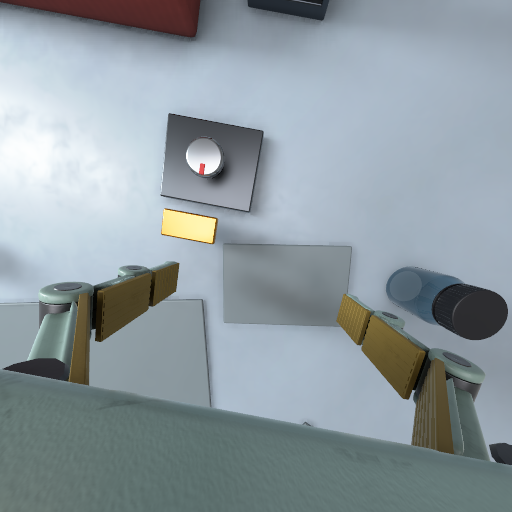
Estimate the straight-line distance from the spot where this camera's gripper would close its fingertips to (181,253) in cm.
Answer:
13.6

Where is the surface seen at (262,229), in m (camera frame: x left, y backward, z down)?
(-0.009, -0.255, -0.037)

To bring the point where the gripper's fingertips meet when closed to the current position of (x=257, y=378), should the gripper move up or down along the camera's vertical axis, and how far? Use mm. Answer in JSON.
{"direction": "down", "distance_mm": 156}

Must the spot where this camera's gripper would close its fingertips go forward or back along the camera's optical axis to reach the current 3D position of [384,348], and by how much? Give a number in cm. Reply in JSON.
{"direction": "back", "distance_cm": 7.0}

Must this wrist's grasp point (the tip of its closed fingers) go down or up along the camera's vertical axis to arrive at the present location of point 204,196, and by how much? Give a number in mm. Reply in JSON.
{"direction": "up", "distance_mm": 116}

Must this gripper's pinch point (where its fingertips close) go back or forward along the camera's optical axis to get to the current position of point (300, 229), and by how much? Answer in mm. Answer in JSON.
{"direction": "forward", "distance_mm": 57}

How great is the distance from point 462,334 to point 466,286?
46mm

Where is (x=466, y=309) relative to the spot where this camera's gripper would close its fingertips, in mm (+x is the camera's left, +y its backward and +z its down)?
(-195, 25, 11)

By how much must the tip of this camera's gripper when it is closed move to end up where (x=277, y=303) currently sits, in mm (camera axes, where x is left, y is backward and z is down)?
(-28, -69, 30)

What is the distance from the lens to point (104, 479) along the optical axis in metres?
0.02

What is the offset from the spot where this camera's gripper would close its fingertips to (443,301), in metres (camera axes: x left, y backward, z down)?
(-0.186, 0.013, 0.007)

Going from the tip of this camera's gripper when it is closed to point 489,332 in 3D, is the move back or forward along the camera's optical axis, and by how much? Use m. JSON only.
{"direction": "back", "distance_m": 0.023}

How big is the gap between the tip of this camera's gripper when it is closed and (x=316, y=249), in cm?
10.9

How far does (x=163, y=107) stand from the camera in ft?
0.77

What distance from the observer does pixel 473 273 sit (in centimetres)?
25.5

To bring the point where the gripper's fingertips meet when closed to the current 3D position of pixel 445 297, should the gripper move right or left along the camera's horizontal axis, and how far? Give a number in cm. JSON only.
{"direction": "right", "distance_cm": 18.8}

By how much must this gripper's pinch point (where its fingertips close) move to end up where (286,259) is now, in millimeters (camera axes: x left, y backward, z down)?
(-40, -59, -34)

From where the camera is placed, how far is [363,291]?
26.3 centimetres

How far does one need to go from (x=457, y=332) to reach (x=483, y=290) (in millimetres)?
45

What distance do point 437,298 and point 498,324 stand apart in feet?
0.16
